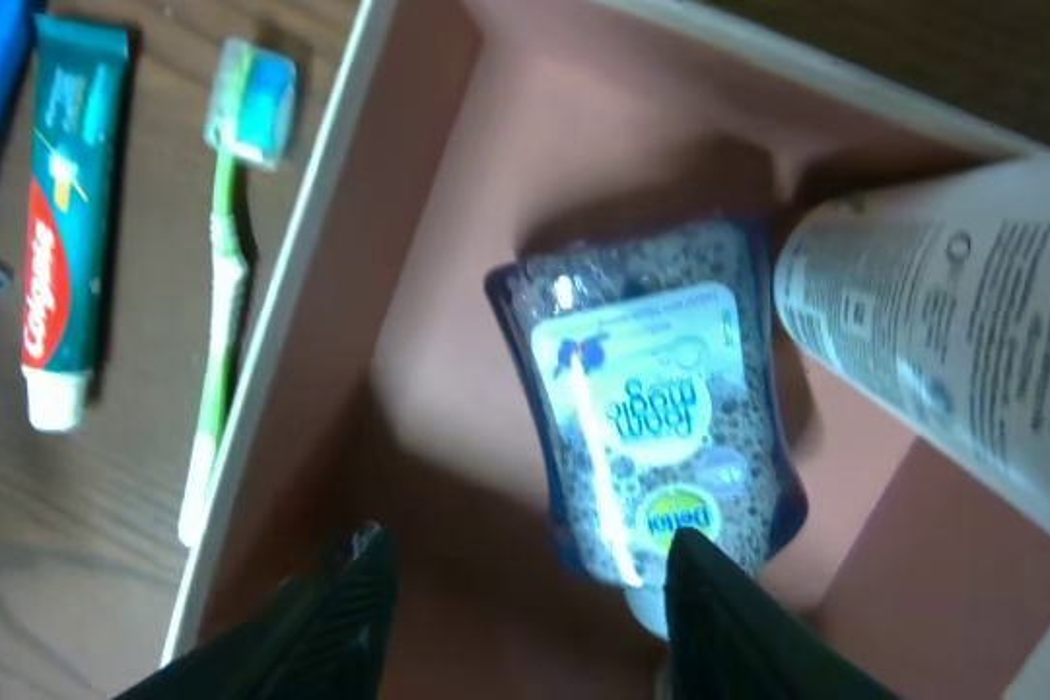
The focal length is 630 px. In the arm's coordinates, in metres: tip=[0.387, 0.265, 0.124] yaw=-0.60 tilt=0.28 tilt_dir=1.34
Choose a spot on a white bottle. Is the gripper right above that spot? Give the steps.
White bottle: at (994, 333)
Where the gripper would land: (554, 417)
Offset right in the image ≈ 0.065 m
Offset up in the image ≈ 0.038 m
Image right, in the arm's axes = (cos(yaw), sin(yaw)) = (cos(-0.60), sin(-0.60)) = (0.825, -0.565)
Image up, in the arm's axes = (-sin(yaw), cos(yaw)) = (0.565, 0.825)
Move = offset right · image right + offset up · image up = 0.065 · (0.825, -0.565) + 0.038 · (0.565, 0.825) = (0.075, -0.005) m
Goal = tip + move = (0.387, 0.265) + (0.075, -0.005) = (0.462, 0.260) m
Distance to move = √(0.075² + (-0.005)²) = 0.075 m
Lined up (within 0.02 m)? 0.075 ≥ 0.02, so no
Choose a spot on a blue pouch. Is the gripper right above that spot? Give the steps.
Blue pouch: at (654, 420)
Where the gripper would land: (554, 417)
Offset right in the image ≈ 0.028 m
Offset up in the image ≈ 0.002 m
Image right, in the arm's axes = (cos(yaw), sin(yaw)) = (cos(-0.60), sin(-0.60)) = (0.825, -0.565)
Image up, in the arm's axes = (-sin(yaw), cos(yaw)) = (0.565, 0.825)
Move = offset right · image right + offset up · image up = 0.028 · (0.825, -0.565) + 0.002 · (0.565, 0.825) = (0.024, -0.014) m
Goal = tip + move = (0.387, 0.265) + (0.024, -0.014) = (0.411, 0.251) m
Distance to move = √(0.024² + (-0.014)²) = 0.028 m
Lined up (within 0.02 m)? 0.028 ≥ 0.02, so no
